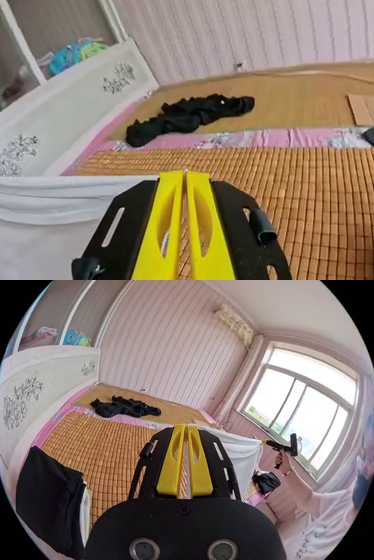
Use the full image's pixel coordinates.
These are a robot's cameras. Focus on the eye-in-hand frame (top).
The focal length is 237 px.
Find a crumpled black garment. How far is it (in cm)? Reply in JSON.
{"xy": [187, 113], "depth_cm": 128.4}
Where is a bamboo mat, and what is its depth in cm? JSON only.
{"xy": [325, 232], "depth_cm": 55.6}
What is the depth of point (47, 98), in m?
1.296
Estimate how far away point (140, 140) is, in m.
1.287
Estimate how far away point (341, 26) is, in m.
1.220
